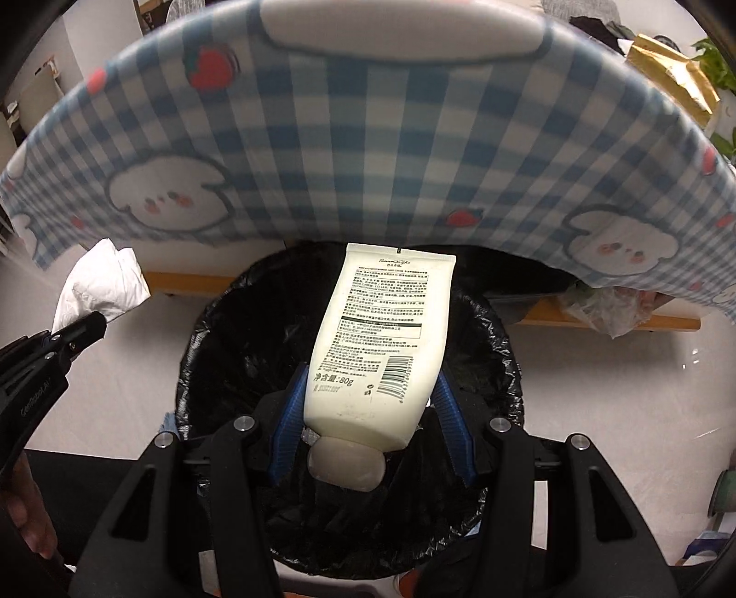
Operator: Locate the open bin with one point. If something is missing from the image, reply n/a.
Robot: [215, 367]
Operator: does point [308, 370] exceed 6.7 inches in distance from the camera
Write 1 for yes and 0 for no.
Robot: 0
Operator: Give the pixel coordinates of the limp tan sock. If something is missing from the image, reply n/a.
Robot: n/a
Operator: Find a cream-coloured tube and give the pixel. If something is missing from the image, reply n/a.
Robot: [377, 339]
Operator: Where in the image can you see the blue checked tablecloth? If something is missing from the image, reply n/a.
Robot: [368, 138]
